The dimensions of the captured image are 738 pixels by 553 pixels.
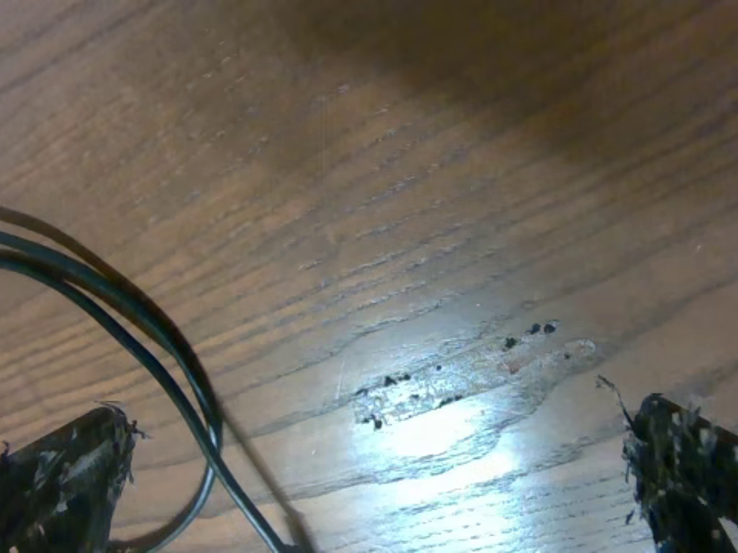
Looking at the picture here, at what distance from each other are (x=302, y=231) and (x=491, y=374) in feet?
0.250

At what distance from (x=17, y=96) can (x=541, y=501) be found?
0.748 ft

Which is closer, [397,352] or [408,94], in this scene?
[408,94]

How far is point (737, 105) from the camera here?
128 millimetres

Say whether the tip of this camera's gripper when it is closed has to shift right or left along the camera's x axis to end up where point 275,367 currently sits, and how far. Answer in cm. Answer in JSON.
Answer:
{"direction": "left", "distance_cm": 3.2}

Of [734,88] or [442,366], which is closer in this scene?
[734,88]

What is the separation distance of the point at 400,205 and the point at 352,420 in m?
0.077

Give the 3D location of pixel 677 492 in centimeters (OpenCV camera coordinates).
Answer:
(5.0, 3.5, 8.0)

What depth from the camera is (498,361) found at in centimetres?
15.9

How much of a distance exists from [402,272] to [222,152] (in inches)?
2.74

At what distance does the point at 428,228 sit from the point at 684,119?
0.244 feet

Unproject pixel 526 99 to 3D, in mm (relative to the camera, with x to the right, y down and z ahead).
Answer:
(44, -49, 138)

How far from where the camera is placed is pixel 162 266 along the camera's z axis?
0.176 m

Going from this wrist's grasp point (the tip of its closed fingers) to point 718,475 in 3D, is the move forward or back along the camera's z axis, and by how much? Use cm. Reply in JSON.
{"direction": "back", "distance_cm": 2.5}

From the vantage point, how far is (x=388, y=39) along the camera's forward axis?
0.142 m

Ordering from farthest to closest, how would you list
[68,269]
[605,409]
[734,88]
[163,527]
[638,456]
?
[163,527]
[68,269]
[605,409]
[734,88]
[638,456]

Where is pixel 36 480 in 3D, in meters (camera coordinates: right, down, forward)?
(-0.046, 0.028, 0.068)

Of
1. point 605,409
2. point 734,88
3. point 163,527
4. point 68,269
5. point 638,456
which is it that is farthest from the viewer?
point 163,527

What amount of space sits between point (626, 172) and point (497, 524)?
0.124m

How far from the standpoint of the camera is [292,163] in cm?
15.7

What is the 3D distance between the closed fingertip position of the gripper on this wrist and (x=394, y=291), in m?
0.072

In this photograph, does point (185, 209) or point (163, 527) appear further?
point (163, 527)

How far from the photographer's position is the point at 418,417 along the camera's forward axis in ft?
0.557

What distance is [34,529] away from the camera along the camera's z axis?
2.67 inches

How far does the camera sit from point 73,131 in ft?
0.557

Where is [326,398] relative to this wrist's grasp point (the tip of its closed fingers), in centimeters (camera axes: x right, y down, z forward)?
(-1.4, 0.8, 8.0)

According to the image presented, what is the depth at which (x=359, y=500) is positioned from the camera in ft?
0.602
